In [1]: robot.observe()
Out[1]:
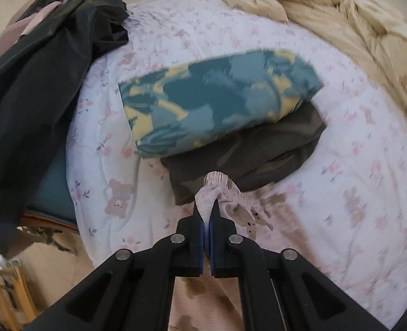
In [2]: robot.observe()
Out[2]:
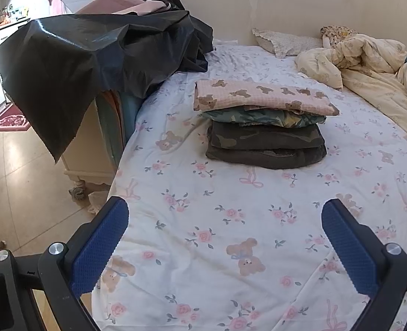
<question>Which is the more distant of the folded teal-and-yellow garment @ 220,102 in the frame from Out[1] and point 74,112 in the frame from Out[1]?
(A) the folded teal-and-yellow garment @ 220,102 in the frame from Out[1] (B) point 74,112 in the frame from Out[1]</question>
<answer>B</answer>
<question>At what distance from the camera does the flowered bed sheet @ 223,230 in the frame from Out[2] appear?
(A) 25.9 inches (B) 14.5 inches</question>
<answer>B</answer>
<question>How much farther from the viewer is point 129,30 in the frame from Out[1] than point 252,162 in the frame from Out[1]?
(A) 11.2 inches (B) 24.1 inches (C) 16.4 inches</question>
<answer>A</answer>
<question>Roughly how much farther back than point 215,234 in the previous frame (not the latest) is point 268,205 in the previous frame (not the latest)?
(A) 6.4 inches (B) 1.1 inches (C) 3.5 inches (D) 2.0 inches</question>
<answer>A</answer>
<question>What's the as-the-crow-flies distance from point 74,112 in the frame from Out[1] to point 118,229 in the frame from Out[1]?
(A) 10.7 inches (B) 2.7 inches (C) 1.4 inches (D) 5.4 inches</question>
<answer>A</answer>
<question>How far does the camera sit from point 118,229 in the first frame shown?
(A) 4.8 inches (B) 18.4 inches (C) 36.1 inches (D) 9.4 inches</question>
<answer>D</answer>
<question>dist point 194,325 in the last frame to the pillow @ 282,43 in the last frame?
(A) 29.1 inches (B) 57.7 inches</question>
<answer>B</answer>
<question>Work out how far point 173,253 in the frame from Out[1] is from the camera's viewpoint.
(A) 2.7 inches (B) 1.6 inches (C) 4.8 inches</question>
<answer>A</answer>
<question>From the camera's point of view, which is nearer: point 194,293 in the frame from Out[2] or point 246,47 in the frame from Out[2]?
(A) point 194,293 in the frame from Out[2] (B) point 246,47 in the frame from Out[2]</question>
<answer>A</answer>
